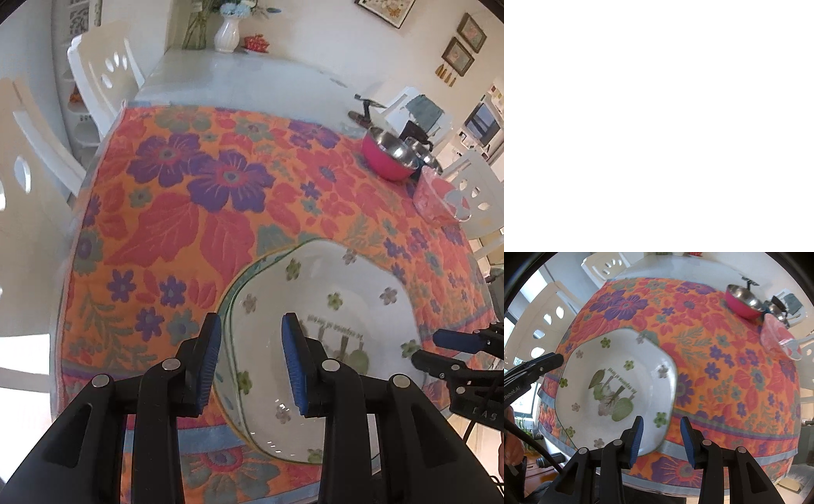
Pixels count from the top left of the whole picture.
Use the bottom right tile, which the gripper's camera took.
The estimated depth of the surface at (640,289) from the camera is 26 centimeters.
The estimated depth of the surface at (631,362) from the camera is 18 centimeters.
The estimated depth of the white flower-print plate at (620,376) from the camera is 18 centimeters.
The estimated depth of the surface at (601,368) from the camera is 18 centimeters.
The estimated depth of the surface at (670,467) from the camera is 16 centimeters.
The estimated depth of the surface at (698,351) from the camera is 20 centimeters.
